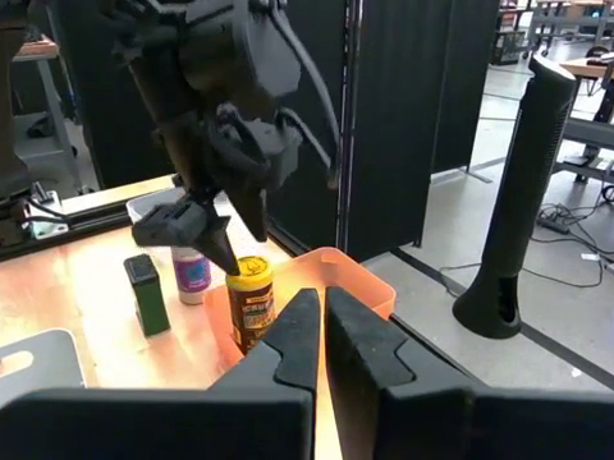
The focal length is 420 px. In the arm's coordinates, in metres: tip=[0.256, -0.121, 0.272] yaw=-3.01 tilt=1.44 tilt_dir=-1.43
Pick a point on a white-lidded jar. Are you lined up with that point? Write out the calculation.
White-lidded jar: pixel (191, 263)
Spot straight below the gripper: below the image
Error right in the image ~ -0.134 m
Error up in the image ~ 0.345 m
Image right, in the arm's axes = (cos(yaw), sin(yaw)) = (cos(-3.01), sin(-3.01)) = (-0.991, -0.131)
Image up, in the arm's axes = (-sin(yaw), cos(yaw)) = (0.131, -0.991)
Move = error right * image right + error up * image up = -0.134 * (-0.991, -0.131) + 0.345 * (0.131, -0.991) = (0.178, -0.324) m
Target = tip + move = (0.256, -0.121) + (0.178, -0.324) = (0.434, -0.445) m
Length of the move = sqrt(0.178**2 + (-0.324)**2) = 0.370 m
Lined up (within 0.02 m)? 0.370 >= 0.02, so no
